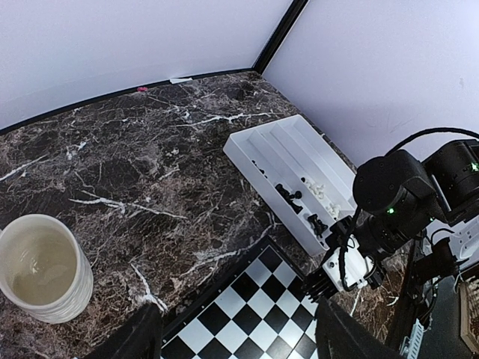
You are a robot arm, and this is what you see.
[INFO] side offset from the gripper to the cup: left by 22 cm
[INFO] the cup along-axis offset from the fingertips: 10 cm
